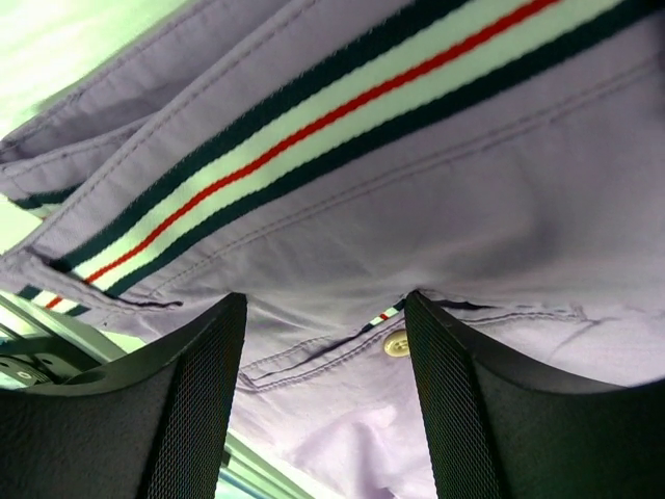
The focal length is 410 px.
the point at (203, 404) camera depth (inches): 3.9
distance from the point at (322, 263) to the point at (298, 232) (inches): 0.6
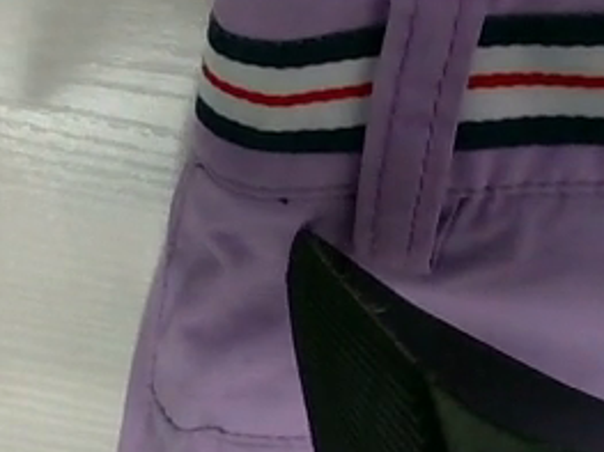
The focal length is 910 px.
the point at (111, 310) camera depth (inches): 7.4
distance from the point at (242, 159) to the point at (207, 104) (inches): 0.4
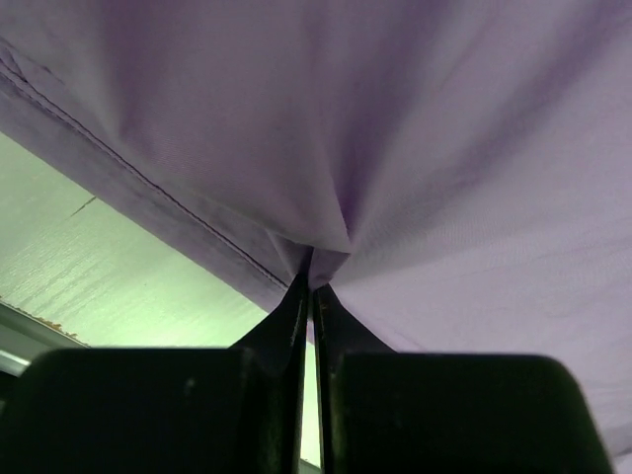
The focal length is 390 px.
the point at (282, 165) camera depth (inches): 4.9
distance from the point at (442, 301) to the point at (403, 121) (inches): 3.6
